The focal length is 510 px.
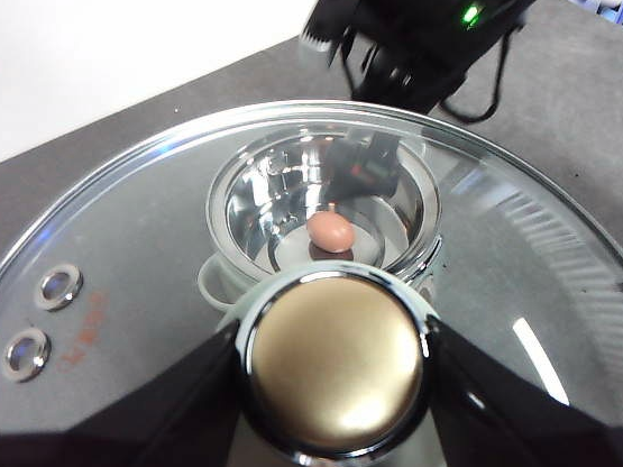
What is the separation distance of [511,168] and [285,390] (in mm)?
144

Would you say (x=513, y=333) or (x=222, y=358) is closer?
(x=222, y=358)

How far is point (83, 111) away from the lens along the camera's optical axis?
0.80 metres

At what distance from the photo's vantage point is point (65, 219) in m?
0.19

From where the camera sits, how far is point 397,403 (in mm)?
102

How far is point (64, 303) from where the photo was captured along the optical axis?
0.19 metres

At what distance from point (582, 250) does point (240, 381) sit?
0.14m

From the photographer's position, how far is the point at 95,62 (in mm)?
764

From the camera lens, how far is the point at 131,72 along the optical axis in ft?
2.66

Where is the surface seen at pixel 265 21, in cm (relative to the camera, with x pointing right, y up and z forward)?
(-8.1, 37.3, 90.3)

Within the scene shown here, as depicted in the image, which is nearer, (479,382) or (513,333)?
(479,382)

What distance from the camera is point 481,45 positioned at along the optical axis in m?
0.30

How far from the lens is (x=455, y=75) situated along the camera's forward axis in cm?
32.6

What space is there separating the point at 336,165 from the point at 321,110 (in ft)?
0.08

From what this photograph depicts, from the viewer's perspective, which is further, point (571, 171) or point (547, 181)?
point (571, 171)

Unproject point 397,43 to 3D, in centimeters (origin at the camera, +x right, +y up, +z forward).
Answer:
(5.4, 11.9, 31.8)

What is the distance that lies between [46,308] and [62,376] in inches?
0.99
